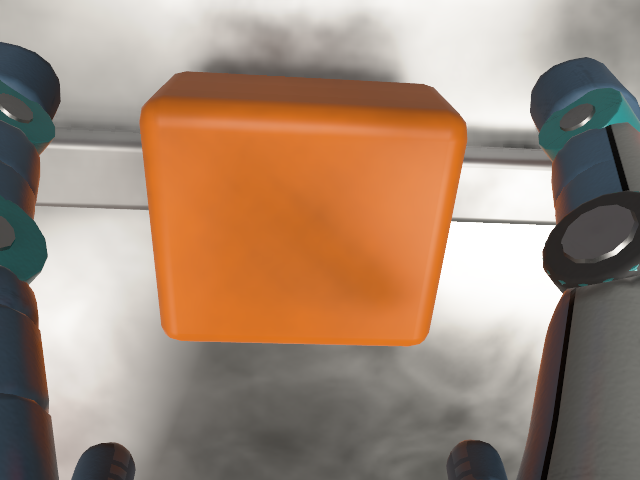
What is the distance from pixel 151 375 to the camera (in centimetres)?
28.7

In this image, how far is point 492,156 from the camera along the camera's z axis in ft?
0.707

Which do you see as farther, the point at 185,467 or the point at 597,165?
the point at 185,467

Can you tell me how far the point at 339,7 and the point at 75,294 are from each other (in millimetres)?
183

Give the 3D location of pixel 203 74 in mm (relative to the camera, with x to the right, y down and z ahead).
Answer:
(-40, -57, 181)

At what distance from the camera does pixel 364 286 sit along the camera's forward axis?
7.06 inches

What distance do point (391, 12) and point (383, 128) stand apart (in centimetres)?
7.4

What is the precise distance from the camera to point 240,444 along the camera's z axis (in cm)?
31.6

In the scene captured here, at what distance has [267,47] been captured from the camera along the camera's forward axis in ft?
0.681

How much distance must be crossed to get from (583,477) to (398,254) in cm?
13.0

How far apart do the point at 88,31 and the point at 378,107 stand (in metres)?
0.123

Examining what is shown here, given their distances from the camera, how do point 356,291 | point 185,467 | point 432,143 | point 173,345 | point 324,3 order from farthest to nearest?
point 185,467 > point 173,345 > point 324,3 > point 356,291 > point 432,143

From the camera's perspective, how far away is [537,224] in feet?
0.751

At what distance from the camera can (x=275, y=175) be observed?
15.9 centimetres

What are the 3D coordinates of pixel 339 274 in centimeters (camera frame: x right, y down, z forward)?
(0.7, 1.2, 17.7)

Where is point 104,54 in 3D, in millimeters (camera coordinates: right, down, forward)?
(-85, -73, 207)

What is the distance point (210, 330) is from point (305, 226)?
53mm

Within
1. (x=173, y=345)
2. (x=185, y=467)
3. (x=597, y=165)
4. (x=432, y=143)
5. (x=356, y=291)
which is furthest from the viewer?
(x=185, y=467)

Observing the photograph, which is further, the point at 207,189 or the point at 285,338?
the point at 285,338

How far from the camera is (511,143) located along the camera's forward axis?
0.230 metres

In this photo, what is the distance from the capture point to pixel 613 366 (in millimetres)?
50

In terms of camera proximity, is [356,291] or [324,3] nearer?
[356,291]

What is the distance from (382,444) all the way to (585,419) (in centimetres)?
29.2
